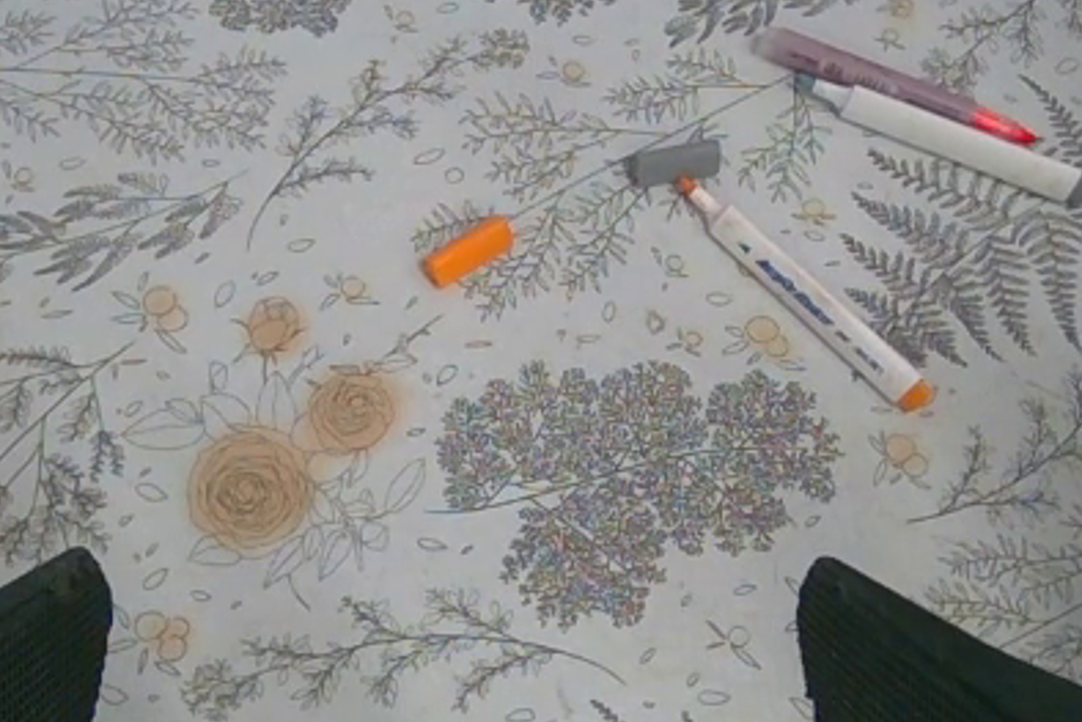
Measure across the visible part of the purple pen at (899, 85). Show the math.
Real size ≈ 10.2 cm
Edges: (762, 40), (1031, 130)
Apparent size = √((1031 − 762)² + (130 − 40)²) = 284 px
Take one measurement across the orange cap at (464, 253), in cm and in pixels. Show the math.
Real size ≈ 3.2 cm
Edges: (426, 274), (510, 228)
Apparent size = √((510 − 426)² + (274 − 228)²) = 96 px
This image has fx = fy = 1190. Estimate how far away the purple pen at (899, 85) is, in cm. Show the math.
Distance from the camera = focal length × real size / apparent size = 1190 × 10.2 / 284 = 42.7 cm
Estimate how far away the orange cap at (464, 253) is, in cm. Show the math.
Distance from the camera = focal length × real size / apparent size = 1190 × 3.2 / 96 = 39.7 cm
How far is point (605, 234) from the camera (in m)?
0.409
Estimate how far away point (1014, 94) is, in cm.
43.9
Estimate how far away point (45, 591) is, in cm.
12.8
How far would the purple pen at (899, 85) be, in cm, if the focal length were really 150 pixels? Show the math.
Distance from the camera = focal length × real size / apparent size = 150 × 10.2 / 284 = 5.4 cm
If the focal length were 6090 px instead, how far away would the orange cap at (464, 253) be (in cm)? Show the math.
Distance from the camera = focal length × real size / apparent size = 6090 × 3.2 / 96 = 203.0 cm
